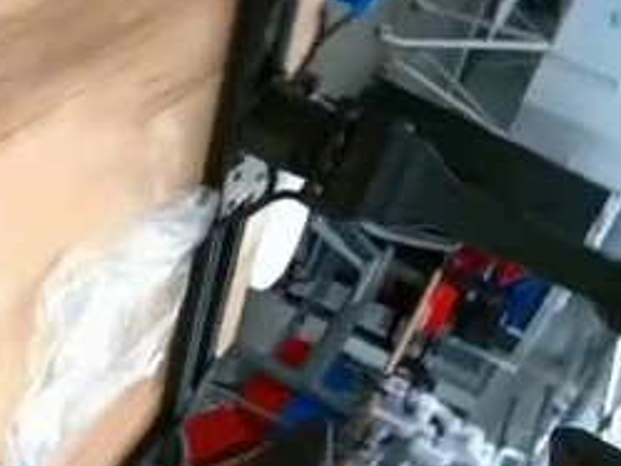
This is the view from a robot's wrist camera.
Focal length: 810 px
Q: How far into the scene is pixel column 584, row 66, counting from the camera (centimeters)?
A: About 466.1cm.
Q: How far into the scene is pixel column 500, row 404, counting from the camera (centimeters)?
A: About 538.4cm.
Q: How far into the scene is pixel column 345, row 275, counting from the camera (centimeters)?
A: About 404.9cm.
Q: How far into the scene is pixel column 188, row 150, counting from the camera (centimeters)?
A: About 60.2cm.
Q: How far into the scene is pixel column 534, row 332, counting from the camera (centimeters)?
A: About 551.0cm.
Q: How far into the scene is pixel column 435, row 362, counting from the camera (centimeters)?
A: About 460.1cm.
